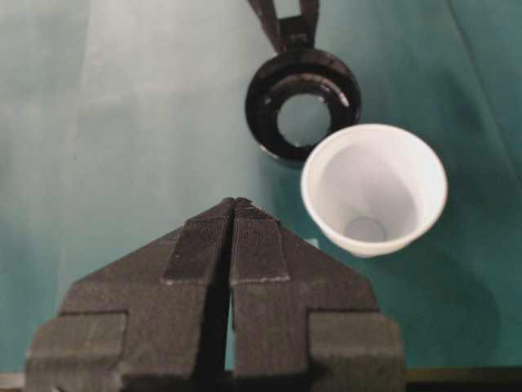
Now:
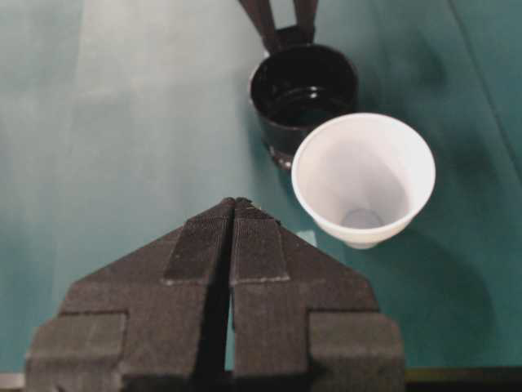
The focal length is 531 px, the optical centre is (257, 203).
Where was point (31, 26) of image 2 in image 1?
[37, 33]
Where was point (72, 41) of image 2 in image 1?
[78, 48]
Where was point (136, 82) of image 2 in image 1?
[141, 89]
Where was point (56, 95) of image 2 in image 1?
[61, 101]
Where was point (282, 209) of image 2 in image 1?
[287, 216]
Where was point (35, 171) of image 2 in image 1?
[39, 177]
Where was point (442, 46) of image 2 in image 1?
[447, 54]
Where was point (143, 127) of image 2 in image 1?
[148, 134]
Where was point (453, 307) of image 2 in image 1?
[460, 316]
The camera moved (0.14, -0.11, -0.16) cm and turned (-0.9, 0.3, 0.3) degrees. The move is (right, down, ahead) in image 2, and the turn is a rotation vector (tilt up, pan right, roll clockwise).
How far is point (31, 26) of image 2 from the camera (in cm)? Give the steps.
Same point in image 1: (37, 33)
Lens distortion: small
With the camera's turn undone = (37, 33) rotated by (0.9, -0.3, -0.3) degrees = (32, 25)
Disparity in x = 32 - 31 = 1 px, too small to triangulate
Depth ≈ 51.3 cm
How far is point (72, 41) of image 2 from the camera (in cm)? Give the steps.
Same point in image 1: (78, 48)
Lens distortion: small
With the camera's turn undone = (78, 48) rotated by (0.9, -0.3, -0.3) degrees = (73, 40)
Disparity in x = 73 - 72 = 1 px, too small to triangulate
Depth ≈ 49.4 cm
